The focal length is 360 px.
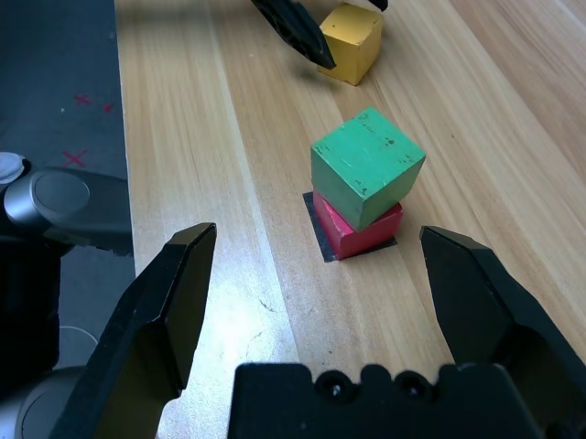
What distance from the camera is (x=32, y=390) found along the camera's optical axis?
29.4 cm

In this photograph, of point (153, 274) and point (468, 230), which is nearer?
point (153, 274)

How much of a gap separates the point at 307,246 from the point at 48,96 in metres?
1.42

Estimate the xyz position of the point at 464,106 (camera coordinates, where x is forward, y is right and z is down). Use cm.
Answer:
(28.4, 14.0, -9.0)

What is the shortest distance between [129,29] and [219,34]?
0.09 m

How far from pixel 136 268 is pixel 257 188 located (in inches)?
3.89

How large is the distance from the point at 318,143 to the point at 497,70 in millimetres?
216

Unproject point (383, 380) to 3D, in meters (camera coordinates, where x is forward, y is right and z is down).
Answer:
(0.060, 0.016, 0.027)

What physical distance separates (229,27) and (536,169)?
0.29m

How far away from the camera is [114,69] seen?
4.280 ft

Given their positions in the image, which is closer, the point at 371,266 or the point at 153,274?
the point at 153,274

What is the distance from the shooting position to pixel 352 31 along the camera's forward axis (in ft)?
0.90

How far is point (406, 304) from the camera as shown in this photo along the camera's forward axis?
8.61 inches

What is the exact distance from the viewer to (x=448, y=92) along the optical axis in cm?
29.2

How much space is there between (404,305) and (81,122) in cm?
130.3

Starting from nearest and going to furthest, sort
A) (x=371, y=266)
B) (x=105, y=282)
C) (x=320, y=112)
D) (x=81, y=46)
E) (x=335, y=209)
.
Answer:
(x=335, y=209), (x=371, y=266), (x=320, y=112), (x=105, y=282), (x=81, y=46)

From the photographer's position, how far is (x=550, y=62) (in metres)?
0.30

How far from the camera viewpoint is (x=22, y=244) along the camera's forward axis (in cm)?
35.8

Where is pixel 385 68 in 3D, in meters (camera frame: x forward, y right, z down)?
(0.309, 0.084, -0.130)

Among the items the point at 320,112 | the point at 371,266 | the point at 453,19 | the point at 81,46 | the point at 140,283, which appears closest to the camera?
the point at 140,283

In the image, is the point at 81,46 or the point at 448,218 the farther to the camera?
the point at 81,46

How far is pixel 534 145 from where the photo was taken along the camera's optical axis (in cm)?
26.3

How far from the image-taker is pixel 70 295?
945mm
